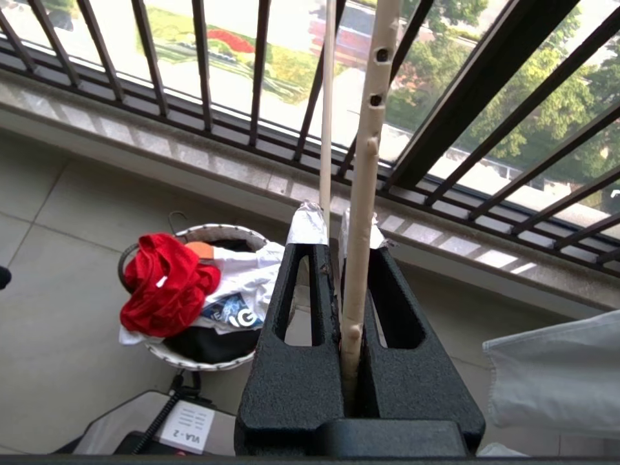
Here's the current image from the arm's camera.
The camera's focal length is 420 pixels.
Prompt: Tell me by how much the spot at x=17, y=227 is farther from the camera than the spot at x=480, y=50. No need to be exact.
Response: Approximately 59cm.

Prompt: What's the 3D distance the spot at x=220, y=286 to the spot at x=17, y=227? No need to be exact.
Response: Straight line: 79cm.

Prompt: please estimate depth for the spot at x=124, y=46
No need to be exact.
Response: Depth: 98cm.

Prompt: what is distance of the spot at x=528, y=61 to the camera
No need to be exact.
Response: 72cm or so.

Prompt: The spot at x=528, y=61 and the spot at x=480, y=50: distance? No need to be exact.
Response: About 9cm.

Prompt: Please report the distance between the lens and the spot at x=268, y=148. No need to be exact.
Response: I'd estimate 113cm.

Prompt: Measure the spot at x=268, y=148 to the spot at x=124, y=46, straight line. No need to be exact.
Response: About 42cm apart.

